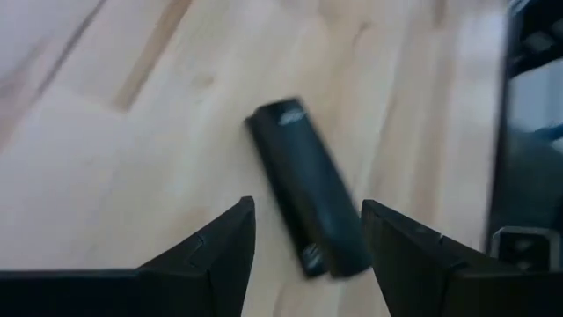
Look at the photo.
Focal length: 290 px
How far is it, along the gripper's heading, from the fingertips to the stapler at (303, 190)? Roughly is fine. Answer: Close to 4 cm.
